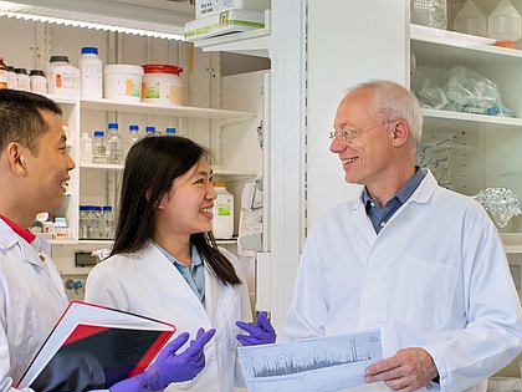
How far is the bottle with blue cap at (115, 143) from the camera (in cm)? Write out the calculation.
Edges: (114, 122), (114, 164)
Actual size ~ 23.2 cm
Apparent size = 164 - 122 = 42 px
Focal length ~ 1010 px
Distance = focal length * actual size / apparent size = 1010 * 23.2 / 42 = 557.9 cm
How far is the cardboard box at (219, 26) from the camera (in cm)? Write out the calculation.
Edges: (184, 30), (265, 15)
Actual size ~ 25.3 cm
Apparent size = sqrt((265 - 184)**2 + (30 - 15)**2) = 82 px
Distance = focal length * actual size / apparent size = 1010 * 25.3 / 82 = 311.6 cm
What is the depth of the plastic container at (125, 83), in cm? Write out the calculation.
Edges: (103, 83), (142, 83)
Actual size ~ 21.1 cm
Apparent size = 142 - 103 = 39 px
Distance = focal length * actual size / apparent size = 1010 * 21.1 / 39 = 546.4 cm
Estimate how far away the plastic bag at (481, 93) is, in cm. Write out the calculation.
Edges: (446, 93), (501, 93)
Actual size ~ 17.4 cm
Apparent size = 501 - 446 = 55 px
Distance = focal length * actual size / apparent size = 1010 * 17.4 / 55 = 319.5 cm
